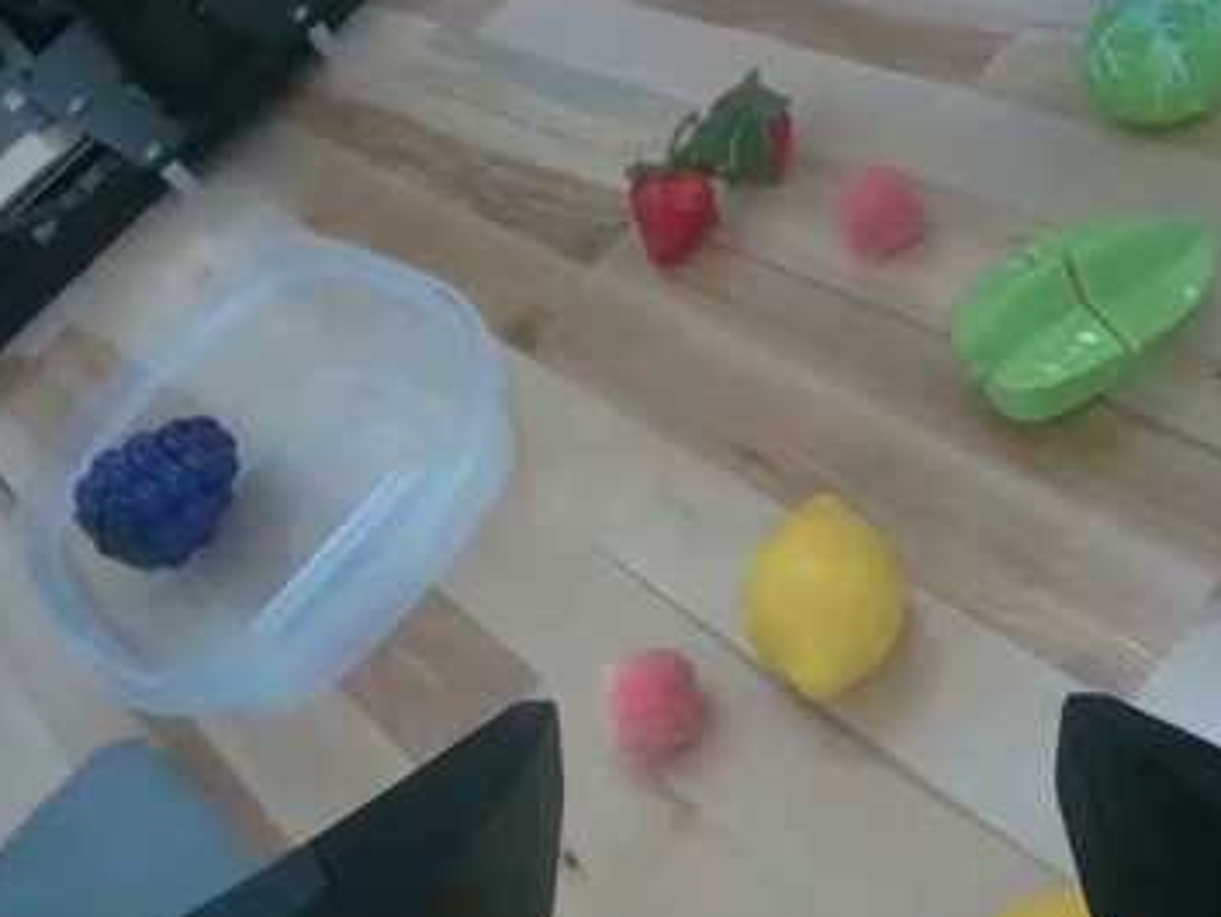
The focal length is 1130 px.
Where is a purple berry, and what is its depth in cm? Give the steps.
Pixel: (153, 493)
Edge pixels: (88, 534), (237, 460)
Size in pixels = sqrt((237 - 88)**2 + (534 - 460)**2) = 166 px
Physical size ~ 5.6 cm
Depth = focal length * physical size / size in pixels = 1130 * 5.6 / 166 = 38.1 cm
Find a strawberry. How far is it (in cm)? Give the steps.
Pixel: (669, 192)
Edge pixels: (669, 167), (679, 257)
Size in pixels = sqrt((679 - 669)**2 + (257 - 167)**2) = 91 px
Physical size ~ 3.2 cm
Depth = focal length * physical size / size in pixels = 1130 * 3.2 / 91 = 39.7 cm
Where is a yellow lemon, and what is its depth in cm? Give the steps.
Pixel: (821, 603)
Edge pixels: (764, 660), (884, 541)
Size in pixels = sqrt((884 - 764)**2 + (660 - 541)**2) = 169 px
Physical size ~ 4.4 cm
Depth = focal length * physical size / size in pixels = 1130 * 4.4 / 169 = 29.4 cm
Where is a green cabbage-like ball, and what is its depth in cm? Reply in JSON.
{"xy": [1167, 36], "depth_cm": 34.1}
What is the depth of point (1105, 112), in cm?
38.6
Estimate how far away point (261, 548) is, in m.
0.419
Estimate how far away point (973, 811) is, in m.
0.283
